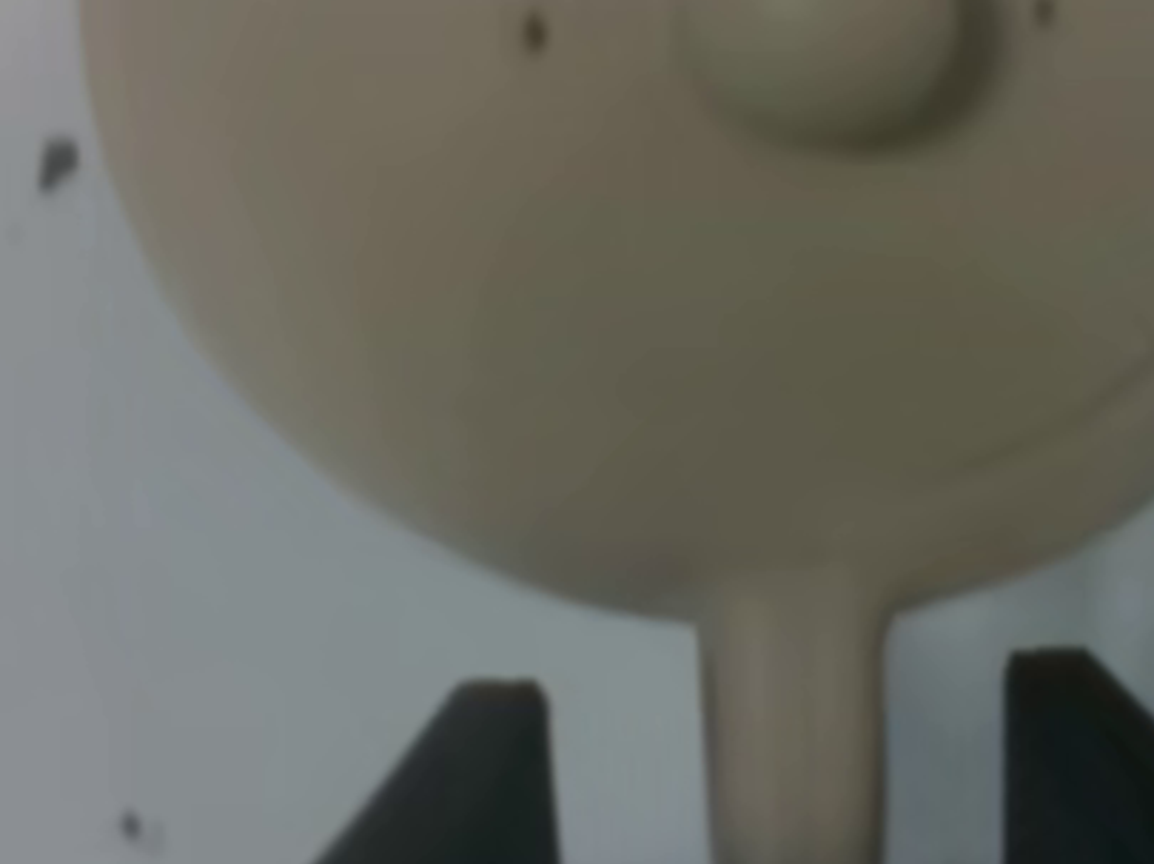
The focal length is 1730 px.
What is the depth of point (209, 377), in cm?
17.0
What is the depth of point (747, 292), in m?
0.11
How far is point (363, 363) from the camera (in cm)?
11.6
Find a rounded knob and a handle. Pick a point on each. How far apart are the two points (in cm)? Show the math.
Rounded knob: at (822, 24), depth ≈ 10.3 cm
Handle: at (790, 645), depth ≈ 11.6 cm
Offset across the image ≈ 3.9 cm
Depth offset = 11.6 − 10.3 = 1.3 cm
Straight-line distance = √(offset across the image² + depth offset²) = √(3.9² + 1.3²) = 4.1 cm
